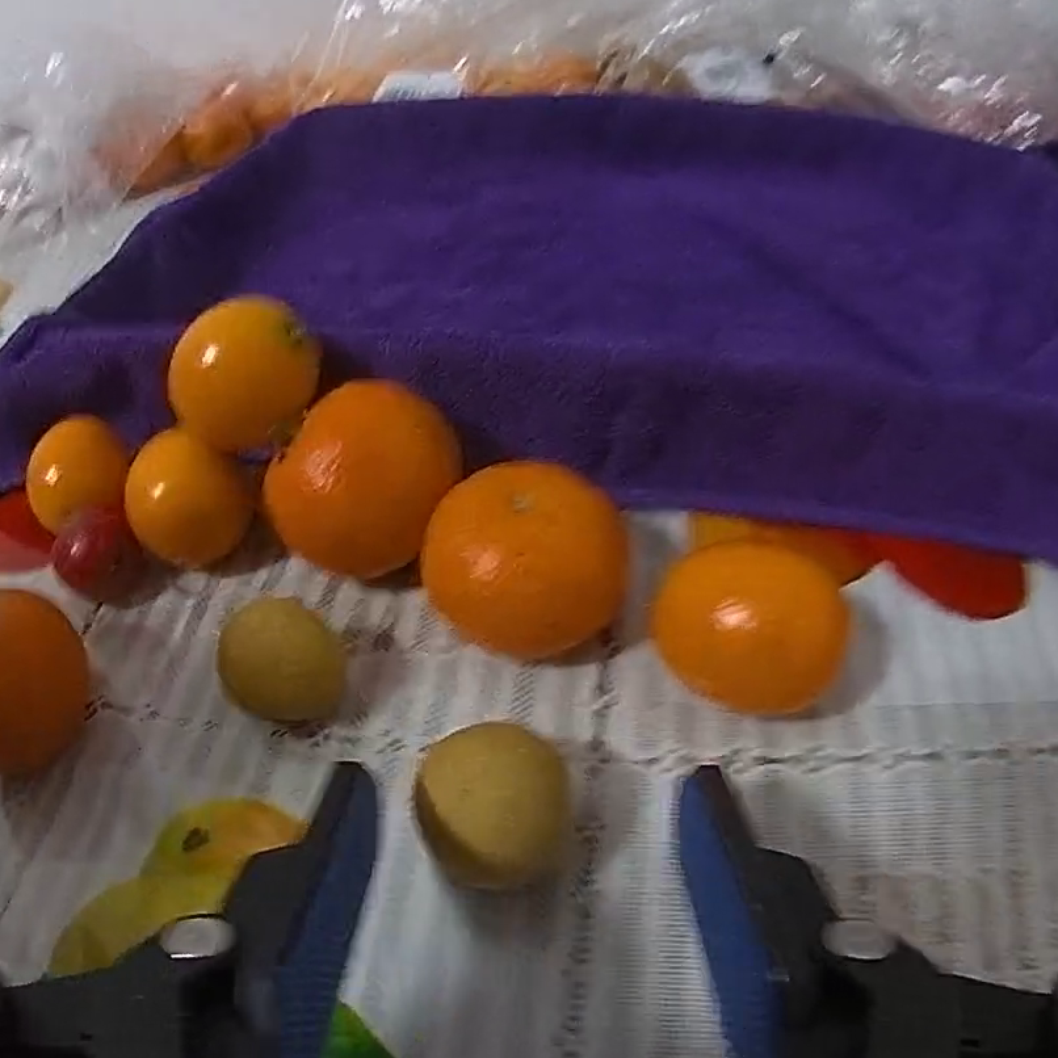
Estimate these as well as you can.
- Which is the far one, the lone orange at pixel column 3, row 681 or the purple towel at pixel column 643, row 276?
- The purple towel
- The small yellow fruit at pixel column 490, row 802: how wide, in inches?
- 1.0 in
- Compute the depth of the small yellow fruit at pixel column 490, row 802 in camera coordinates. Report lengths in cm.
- 12.1 cm
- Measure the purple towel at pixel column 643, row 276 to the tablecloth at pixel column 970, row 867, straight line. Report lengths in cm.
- 20.0 cm
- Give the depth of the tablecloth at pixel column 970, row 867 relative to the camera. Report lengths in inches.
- 4.8 in
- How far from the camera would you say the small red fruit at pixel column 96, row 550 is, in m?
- 0.173 m
